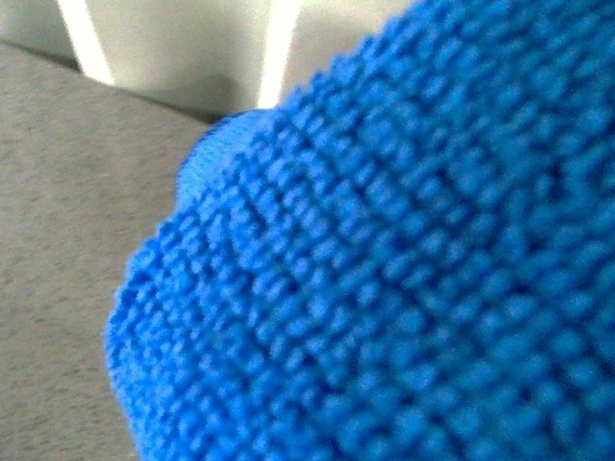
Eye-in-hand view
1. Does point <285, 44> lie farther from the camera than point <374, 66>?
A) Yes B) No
A) Yes
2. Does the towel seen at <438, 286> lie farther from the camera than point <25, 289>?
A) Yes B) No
B) No
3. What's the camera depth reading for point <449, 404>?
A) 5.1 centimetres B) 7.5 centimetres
A) 5.1 centimetres
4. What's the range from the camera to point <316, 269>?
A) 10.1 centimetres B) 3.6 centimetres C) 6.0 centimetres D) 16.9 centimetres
C) 6.0 centimetres
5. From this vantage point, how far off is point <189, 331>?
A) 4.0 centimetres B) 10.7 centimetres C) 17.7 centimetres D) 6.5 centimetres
D) 6.5 centimetres
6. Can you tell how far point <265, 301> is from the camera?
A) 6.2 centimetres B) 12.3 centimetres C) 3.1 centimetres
A) 6.2 centimetres
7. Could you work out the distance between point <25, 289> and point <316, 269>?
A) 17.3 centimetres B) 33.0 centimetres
B) 33.0 centimetres
